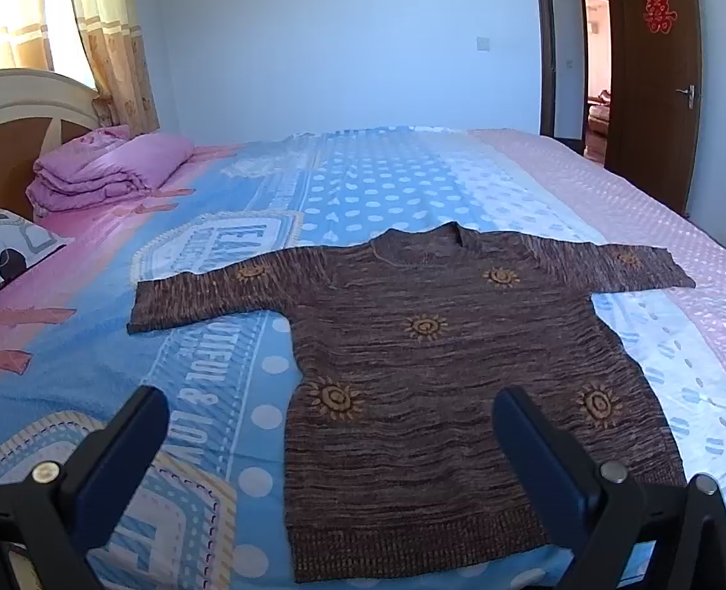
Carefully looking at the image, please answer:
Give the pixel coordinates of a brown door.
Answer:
(656,73)

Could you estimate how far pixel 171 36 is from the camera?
1.887 meters

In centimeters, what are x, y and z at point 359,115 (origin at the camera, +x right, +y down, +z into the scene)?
(-0.8, -113.6, 228.8)

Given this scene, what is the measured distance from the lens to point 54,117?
965mm

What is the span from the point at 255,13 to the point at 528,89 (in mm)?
1851

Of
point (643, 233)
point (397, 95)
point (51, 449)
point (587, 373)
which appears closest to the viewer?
point (51, 449)

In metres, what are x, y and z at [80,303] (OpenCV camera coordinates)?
(-0.456, 0.019, 0.512)

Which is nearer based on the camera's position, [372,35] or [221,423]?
[221,423]

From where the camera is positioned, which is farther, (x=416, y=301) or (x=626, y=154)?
(x=626, y=154)

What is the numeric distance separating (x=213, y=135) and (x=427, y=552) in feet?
8.588

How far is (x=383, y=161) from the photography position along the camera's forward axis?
3.566 ft

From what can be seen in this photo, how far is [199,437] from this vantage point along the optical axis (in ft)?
1.089

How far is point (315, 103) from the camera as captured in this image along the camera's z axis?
2.234 m

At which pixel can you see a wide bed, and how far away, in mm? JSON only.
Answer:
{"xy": [402, 188], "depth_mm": 888}

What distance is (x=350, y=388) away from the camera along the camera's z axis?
0.386m

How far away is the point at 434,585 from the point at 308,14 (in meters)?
2.582

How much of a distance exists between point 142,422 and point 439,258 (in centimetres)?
54.8

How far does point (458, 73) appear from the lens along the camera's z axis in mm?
2152

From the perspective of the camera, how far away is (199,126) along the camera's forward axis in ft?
7.390
